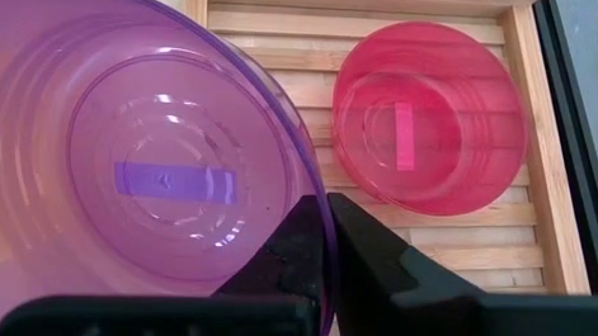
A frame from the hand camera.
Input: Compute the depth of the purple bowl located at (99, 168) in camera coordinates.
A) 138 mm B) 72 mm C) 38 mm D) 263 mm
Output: A) 138 mm
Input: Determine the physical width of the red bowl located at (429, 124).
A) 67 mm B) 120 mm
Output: B) 120 mm
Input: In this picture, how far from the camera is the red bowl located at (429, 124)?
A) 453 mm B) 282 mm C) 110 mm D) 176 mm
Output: B) 282 mm
